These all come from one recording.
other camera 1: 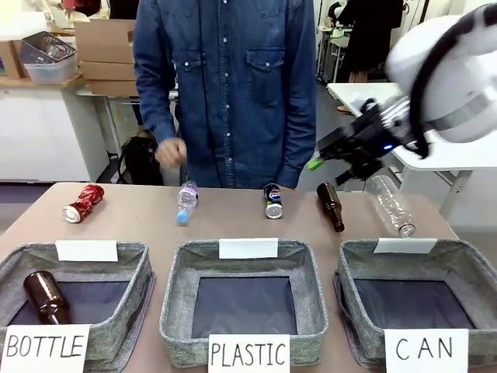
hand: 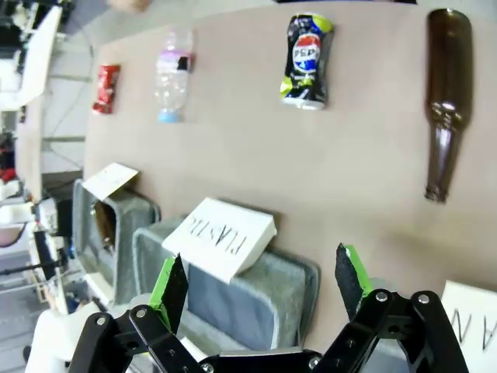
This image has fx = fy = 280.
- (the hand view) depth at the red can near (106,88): 55.8 centimeters
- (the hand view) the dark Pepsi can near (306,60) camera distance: 28.0 centimeters
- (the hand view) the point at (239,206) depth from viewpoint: 40.5 centimeters
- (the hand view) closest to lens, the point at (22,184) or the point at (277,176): the point at (277,176)
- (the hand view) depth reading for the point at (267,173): 37.4 centimeters
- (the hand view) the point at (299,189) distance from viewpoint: 34.9 centimeters
